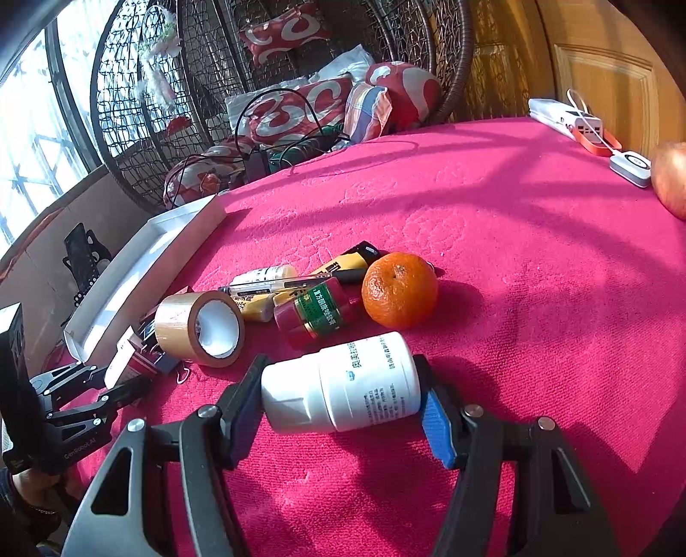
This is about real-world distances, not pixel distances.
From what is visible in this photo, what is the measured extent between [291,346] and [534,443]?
4.97 inches

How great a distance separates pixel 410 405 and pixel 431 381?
12mm

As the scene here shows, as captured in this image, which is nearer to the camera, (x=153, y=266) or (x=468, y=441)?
(x=468, y=441)

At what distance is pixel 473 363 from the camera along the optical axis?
0.367 ft

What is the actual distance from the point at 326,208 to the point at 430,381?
220mm

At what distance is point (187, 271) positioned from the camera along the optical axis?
0.291 meters

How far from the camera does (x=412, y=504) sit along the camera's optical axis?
0.078 meters

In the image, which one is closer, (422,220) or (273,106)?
(422,220)

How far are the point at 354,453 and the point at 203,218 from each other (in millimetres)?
346

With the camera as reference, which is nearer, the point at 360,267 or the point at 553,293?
the point at 553,293

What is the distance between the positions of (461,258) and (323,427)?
0.132 m

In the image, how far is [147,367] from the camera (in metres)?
0.172

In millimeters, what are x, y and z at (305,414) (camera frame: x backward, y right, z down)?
(-88, -13, 45)

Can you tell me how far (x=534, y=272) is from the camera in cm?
13.0

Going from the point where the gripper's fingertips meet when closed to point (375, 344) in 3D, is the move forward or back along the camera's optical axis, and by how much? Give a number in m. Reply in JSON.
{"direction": "back", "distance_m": 0.029}

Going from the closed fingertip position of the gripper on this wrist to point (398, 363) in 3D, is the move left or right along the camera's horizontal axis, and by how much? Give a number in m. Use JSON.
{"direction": "right", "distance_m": 0.020}

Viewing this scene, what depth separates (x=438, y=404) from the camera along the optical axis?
79 mm

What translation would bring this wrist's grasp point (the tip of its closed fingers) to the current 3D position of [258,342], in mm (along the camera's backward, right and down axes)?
(-42, -57, -1)

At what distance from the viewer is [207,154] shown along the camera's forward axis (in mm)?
584

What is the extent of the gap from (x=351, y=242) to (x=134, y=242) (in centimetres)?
48.4

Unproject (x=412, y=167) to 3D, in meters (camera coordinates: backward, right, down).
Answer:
(-0.276, 0.084, -0.141)

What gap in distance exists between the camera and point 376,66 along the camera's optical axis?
0.390 meters

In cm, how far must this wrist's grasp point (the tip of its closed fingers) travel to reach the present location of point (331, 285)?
4.1

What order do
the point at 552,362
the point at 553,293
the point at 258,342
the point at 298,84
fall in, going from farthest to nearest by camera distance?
the point at 298,84, the point at 258,342, the point at 553,293, the point at 552,362

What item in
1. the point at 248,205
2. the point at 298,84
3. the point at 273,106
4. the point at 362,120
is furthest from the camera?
the point at 298,84

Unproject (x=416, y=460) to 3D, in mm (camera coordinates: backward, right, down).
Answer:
(-92, 32, 73)

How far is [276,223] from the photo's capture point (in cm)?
28.7
